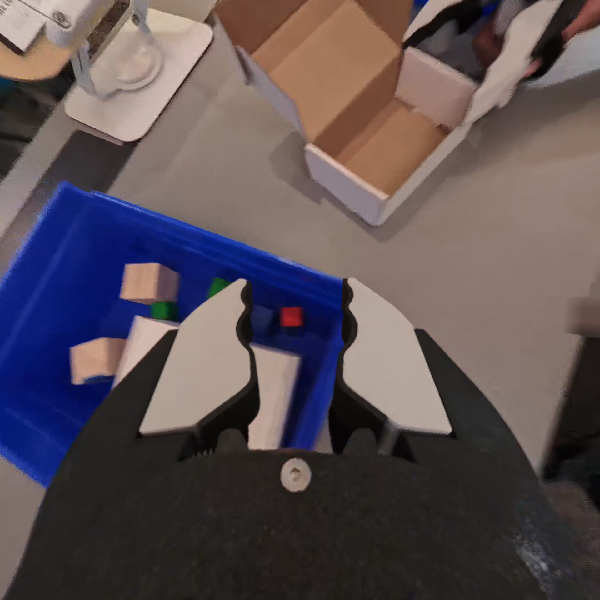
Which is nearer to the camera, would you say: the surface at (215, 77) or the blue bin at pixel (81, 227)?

The closer one is the blue bin at pixel (81, 227).

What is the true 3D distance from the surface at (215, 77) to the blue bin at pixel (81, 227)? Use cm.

Around 29.2 cm, point to point.

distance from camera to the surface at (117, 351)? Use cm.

It's about 27.1 cm away.

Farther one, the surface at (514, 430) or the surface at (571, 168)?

The surface at (571, 168) is the more distant one.

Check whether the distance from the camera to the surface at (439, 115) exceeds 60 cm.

no

